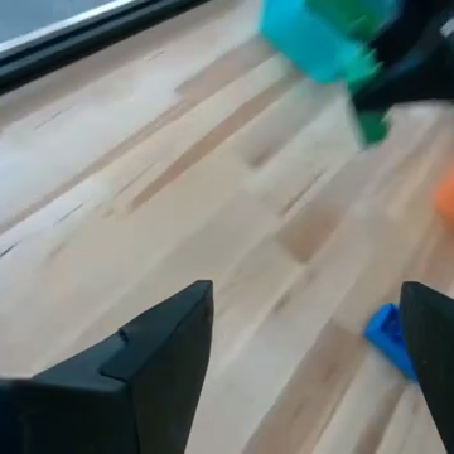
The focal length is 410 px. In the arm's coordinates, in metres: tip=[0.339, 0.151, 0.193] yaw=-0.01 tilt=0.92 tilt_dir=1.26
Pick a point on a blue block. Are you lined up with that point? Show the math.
Blue block: pixel (382, 332)
Spot straight below the gripper: (183, 398)
Gap right in the picture ≈ 0.155 m
Gap up in the picture ≈ 0.056 m
Picture right, in the arm's axes = (cos(yaw), sin(yaw)) = (cos(-0.01), sin(-0.01)) = (1.000, -0.010)
Picture up, in the arm's axes = (-sin(yaw), cos(yaw)) = (0.010, 1.000)
Move = gap right × picture right + gap up × picture up = 0.155 × (1.000, -0.010) + 0.056 × (0.010, 1.000) = (0.156, 0.054) m
Goal = tip + move = (0.339, 0.151) + (0.156, 0.054) = (0.495, 0.205) m
Distance to move = √(0.156² + 0.054²) = 0.165 m
Lined up (within 0.02 m)? 0.165 ≥ 0.02, so no
